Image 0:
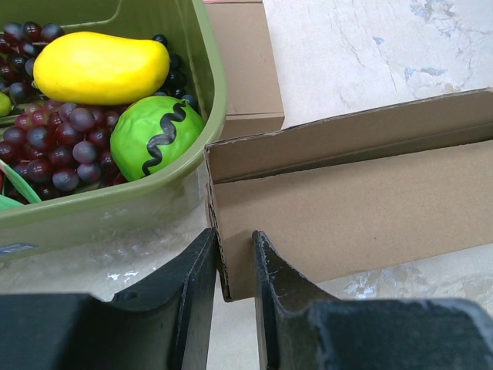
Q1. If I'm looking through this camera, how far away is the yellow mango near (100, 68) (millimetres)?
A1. 262

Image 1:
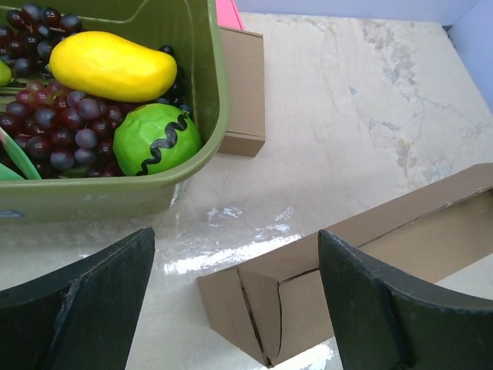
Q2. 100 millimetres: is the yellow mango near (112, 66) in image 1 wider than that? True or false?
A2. False

